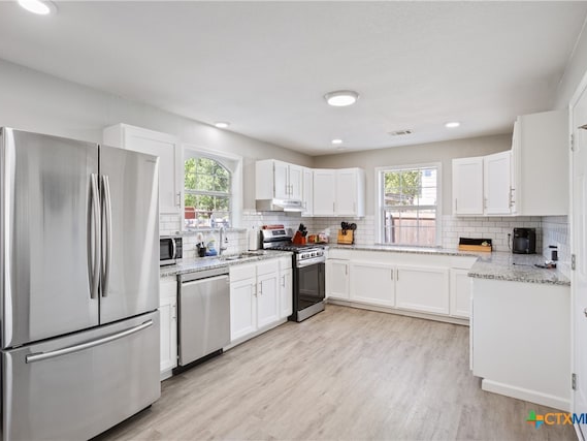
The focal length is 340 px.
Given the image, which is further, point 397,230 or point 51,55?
point 397,230

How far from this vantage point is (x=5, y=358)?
1676 millimetres

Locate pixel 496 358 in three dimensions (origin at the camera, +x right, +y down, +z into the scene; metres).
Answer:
(1.53, 1.04, 2.63)

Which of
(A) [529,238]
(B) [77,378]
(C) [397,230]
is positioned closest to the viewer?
(B) [77,378]

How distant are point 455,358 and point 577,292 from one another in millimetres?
1427

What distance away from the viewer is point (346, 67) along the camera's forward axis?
2.52 m

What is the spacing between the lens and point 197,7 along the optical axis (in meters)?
1.78

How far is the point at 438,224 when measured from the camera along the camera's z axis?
5.08m

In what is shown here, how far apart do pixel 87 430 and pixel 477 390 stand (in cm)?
269

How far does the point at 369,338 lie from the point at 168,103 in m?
3.21

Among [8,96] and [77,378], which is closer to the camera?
[77,378]

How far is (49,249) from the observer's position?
1.80m

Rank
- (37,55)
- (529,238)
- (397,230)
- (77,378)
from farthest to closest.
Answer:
1. (397,230)
2. (529,238)
3. (37,55)
4. (77,378)

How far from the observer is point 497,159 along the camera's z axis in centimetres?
405

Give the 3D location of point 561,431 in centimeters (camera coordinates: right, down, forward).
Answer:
(168, 132, 220)

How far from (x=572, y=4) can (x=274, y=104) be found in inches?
86.8

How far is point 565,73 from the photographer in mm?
2600

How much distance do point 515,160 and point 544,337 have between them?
137 cm

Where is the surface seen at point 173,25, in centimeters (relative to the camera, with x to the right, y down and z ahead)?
(-69, -112, 194)

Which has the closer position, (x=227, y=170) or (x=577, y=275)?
(x=577, y=275)

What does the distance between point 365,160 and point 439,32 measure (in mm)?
3613

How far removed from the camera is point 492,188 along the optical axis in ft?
13.7

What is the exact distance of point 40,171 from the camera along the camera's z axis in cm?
179
